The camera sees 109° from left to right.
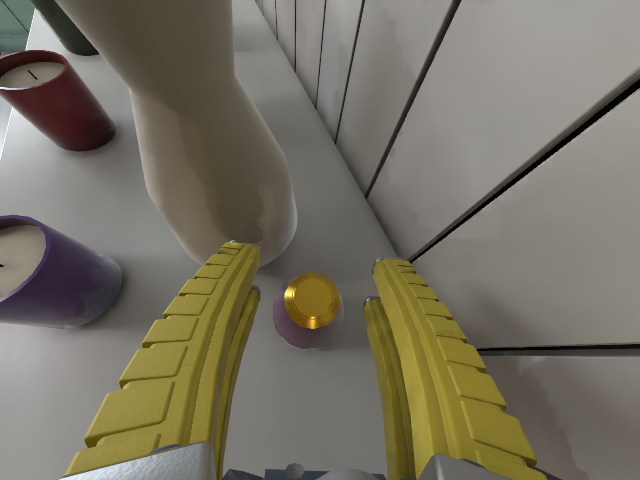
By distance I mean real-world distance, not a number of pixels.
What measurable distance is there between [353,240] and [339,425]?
20.0 cm

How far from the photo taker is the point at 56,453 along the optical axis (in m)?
0.191

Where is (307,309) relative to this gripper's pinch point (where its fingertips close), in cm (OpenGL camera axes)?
(-0.5, -1.7, -0.2)

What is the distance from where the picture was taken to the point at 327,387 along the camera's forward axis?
23.1 centimetres

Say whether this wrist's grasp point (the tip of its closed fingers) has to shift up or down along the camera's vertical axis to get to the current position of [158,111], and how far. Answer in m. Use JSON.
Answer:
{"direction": "up", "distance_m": 0.088}

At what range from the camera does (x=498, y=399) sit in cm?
6.4

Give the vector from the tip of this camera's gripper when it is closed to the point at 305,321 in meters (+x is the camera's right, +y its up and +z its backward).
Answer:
(-0.006, -0.024, -0.002)

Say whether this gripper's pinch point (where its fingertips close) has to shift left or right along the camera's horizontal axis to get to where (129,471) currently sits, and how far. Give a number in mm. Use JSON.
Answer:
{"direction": "left", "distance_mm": 31}

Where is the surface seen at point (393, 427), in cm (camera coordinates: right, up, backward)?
(2.7, -6.8, -8.3)

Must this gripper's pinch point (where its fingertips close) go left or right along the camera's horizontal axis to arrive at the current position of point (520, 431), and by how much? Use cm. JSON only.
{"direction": "right", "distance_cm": 5.2}

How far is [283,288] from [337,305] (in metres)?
0.056

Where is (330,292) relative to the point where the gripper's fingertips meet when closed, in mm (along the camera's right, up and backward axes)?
(10, -8, -9)

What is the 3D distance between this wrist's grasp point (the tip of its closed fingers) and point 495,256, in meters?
0.147

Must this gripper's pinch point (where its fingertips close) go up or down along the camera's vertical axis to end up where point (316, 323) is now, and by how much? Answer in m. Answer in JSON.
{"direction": "down", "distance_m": 0.026}

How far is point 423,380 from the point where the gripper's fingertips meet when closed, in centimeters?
8.5

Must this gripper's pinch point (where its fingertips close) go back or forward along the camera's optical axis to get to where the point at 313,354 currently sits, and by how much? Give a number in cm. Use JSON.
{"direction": "forward", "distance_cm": 9.9}

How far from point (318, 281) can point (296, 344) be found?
0.059m

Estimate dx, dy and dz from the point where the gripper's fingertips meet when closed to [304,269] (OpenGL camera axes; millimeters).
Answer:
(-16, -9, -140)

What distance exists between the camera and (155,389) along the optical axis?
0.181ft

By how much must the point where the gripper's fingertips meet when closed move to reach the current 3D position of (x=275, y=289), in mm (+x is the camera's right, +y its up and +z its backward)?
(-49, -31, -125)
